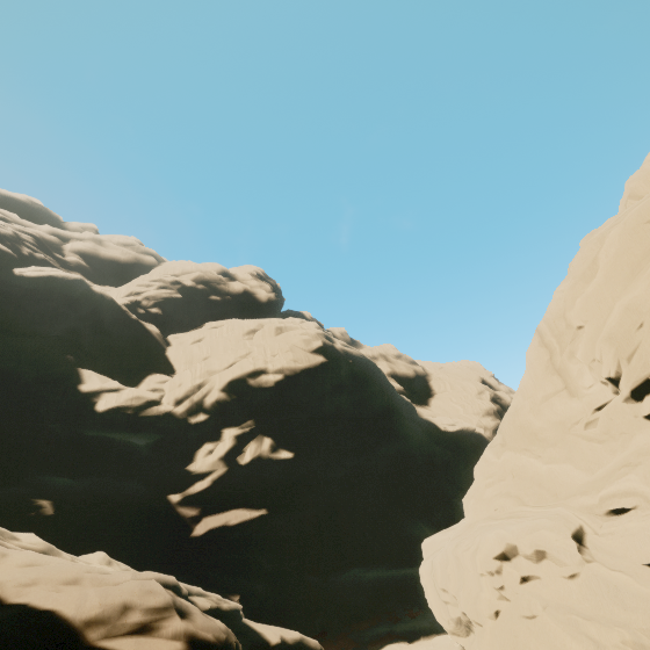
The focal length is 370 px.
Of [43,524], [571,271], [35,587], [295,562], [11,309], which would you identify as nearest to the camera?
[35,587]

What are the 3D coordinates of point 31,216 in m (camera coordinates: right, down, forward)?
(-62.89, -23.09, 82.43)

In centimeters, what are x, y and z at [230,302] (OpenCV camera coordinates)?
(-1727, -397, 6886)

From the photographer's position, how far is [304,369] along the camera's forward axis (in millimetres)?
46859

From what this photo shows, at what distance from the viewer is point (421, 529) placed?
145 ft

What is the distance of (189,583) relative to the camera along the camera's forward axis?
1162 inches

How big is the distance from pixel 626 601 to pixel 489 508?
8.05m

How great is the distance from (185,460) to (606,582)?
36.8 m

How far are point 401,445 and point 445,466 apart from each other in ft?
31.4

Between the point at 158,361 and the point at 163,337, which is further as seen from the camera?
the point at 163,337

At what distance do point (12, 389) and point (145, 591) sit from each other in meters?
42.2

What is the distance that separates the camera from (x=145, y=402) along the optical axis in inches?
1636

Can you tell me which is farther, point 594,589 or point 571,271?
point 571,271

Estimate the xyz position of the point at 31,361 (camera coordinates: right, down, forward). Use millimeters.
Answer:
(-31500, 4055, 40846)

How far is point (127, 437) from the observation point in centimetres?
4023

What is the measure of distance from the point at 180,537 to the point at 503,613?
27.8 metres

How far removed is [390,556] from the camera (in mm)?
40019

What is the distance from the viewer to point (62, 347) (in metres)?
45.9

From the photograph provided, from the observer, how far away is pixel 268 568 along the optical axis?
124 ft

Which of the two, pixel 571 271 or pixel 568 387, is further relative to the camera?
pixel 571 271

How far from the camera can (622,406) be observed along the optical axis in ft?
55.6

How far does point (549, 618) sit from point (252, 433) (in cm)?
3332

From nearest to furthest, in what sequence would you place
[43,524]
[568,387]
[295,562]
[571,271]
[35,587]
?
[35,587], [568,387], [571,271], [43,524], [295,562]
